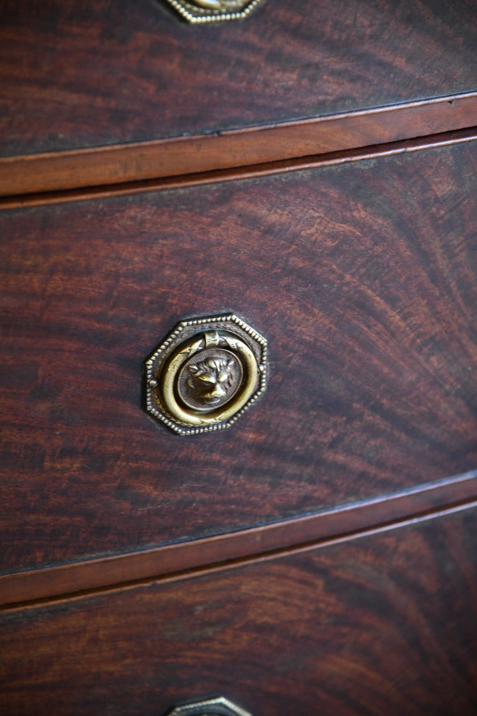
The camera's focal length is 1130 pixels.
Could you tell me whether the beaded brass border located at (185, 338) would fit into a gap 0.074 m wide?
Yes.
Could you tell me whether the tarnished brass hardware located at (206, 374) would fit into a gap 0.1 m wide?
Yes.
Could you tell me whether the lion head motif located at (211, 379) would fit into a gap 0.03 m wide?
Yes.
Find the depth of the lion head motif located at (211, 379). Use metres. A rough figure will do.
0.44 m.
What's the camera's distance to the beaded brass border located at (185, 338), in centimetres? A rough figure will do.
43 cm.
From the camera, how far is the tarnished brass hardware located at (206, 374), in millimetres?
439 mm.
